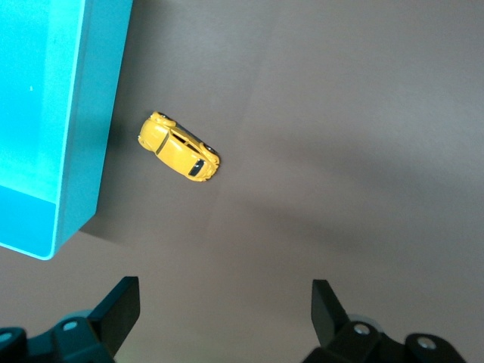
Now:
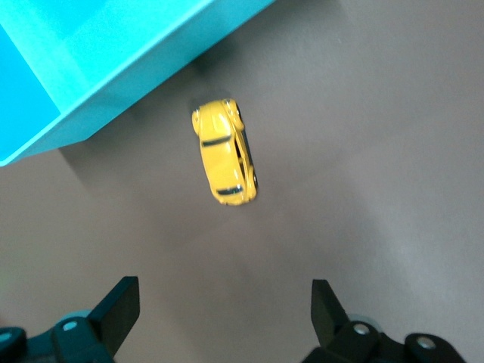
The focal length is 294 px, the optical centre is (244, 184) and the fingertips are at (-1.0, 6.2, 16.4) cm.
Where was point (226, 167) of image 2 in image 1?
[179, 154]
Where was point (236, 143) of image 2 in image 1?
[175, 135]
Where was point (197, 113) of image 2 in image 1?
[140, 138]
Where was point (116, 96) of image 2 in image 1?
[82, 167]
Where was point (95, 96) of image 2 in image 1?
[66, 176]
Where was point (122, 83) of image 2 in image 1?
[77, 154]
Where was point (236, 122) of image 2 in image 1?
[166, 122]
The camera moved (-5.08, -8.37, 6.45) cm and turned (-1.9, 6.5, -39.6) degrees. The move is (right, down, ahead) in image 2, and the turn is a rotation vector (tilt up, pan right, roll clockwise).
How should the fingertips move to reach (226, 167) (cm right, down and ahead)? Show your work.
Match in image 1: (179, 154)
Lens distortion: small
Without the rotation = (179, 154) rotated by (1.9, -6.5, 39.6) degrees = (184, 97)
Shift in y = 97 - 167 = -70 px
Pixels from centre = 97 - 184 = -87 px
Depth = (focal length × move down - pixels from centre × move ahead) / shift = (294 × (-8.37) - (-87) × 6.45) / (-70) = (-2460.78 - (-561.15)) / (-70) = -1899.63 / (-70) = 27.1 cm
Right of the camera = (x - centre x) × depth / focal length = (226 - 244) × 27.1 / 294 = -1.7 cm
Down from the camera = (y - centre y) × depth / focal length = (167 - 184) × 27.1 / 294 = -1.6 cm
Offset = (right, down, depth) - fingertips = (-1.7, -1.6, 27.1) - (-1.0, 6.2, 16.4) = (-0.7, -7.8, 10.7) cm
Between the fingers? no
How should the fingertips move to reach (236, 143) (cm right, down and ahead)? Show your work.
Match in image 1: (175, 135)
Lens distortion: small
Without the rotation = (175, 135) rotated by (1.9, -6.5, 39.6) degrees = (193, 79)
Shift in y = 79 - 143 = -64 px
Pixels from centre = 79 - 184 = -105 px
Depth = (focal length × move down - pixels from centre × move ahead) / shift = (294 × (-8.37) - (-105) × 6.45) / (-64) = (-2460.78 - (-677.25)) / (-64) = -1783.53 / (-64) = 27.9 cm
Right of the camera = (x - centre x) × depth / focal length = (236 - 244) × 27.9 / 294 = -0.8 cm
Down from the camera = (y - centre y) × depth / focal length = (143 - 184) × 27.9 / 294 = -3.9 cm
Offset = (right, down, depth) - fingertips = (-0.8, -3.9, 27.9) - (-1.0, 6.2, 16.4) = (0.2, -10.1, 11.5) cm
Between the fingers? no
